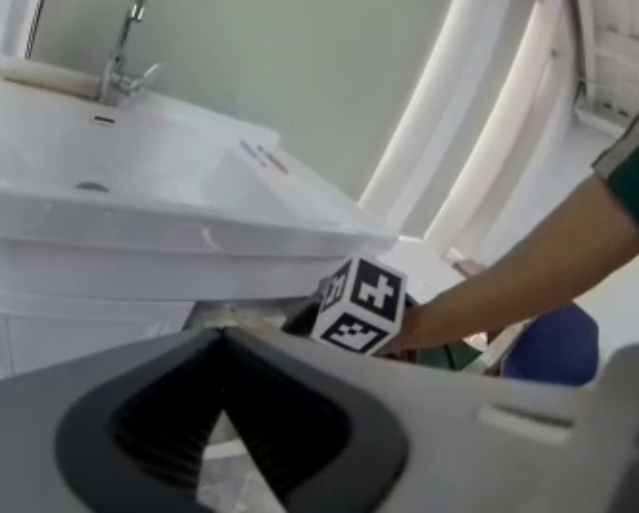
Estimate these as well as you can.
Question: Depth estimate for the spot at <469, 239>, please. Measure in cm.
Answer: From the viewpoint of this photo, the spot at <469, 239> is 302.6 centimeters away.

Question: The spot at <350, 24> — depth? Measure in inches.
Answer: The depth of the spot at <350, 24> is 34.7 inches.

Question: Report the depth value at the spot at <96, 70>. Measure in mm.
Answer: The z-distance from the camera to the spot at <96, 70> is 483 millimeters.

